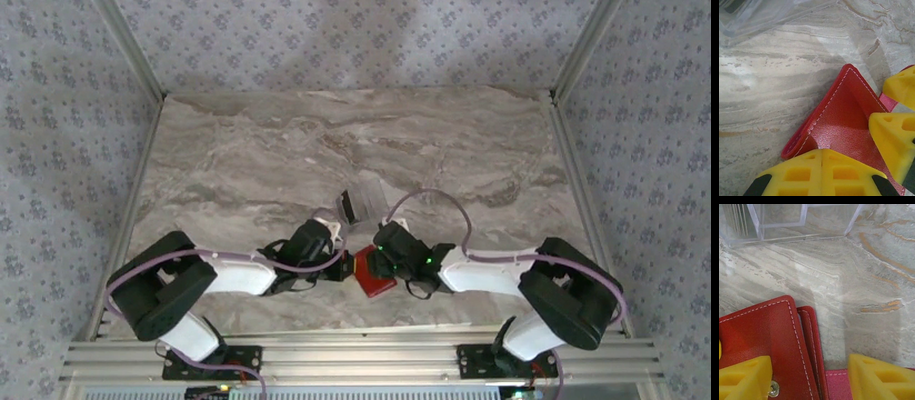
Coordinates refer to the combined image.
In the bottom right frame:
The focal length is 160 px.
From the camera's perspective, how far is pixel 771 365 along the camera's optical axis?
0.10 meters

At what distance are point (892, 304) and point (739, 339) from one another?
99mm

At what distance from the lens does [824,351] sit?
0.336ft

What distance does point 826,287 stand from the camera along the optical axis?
0.350 ft

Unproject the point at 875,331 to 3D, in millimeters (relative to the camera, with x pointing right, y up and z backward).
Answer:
(35, -18, -98)

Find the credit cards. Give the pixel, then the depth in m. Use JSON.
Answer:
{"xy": [737, 220], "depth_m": 0.098}

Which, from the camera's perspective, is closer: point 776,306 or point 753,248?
point 776,306

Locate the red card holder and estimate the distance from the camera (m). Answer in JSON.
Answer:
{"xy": [766, 339], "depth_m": 0.099}

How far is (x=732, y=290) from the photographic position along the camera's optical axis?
0.12m

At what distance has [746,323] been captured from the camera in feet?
0.33

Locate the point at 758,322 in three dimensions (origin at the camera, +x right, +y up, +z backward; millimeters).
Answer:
(-38, -13, -100)

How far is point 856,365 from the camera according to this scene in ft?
0.26

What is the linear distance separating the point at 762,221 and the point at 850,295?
8.8cm

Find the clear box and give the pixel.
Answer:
(783, 222)

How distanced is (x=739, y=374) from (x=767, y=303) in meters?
0.04

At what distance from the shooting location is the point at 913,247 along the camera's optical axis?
0.10 metres

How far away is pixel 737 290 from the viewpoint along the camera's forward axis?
11.9 centimetres

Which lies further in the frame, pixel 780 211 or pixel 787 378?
pixel 780 211
